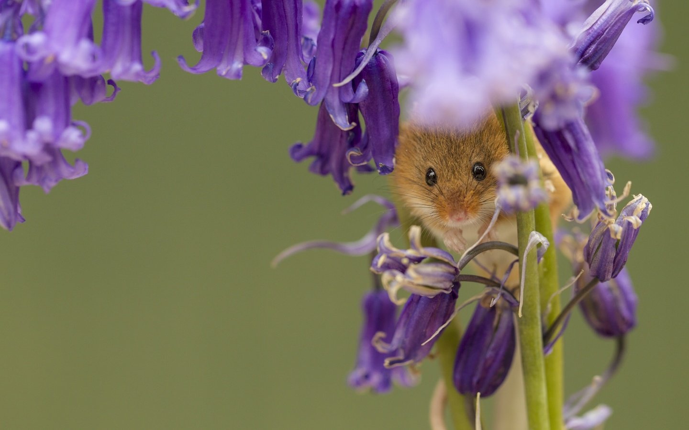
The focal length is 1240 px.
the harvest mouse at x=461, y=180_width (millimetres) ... 23
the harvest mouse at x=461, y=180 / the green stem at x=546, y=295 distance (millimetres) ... 19
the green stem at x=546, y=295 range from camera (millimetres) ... 164
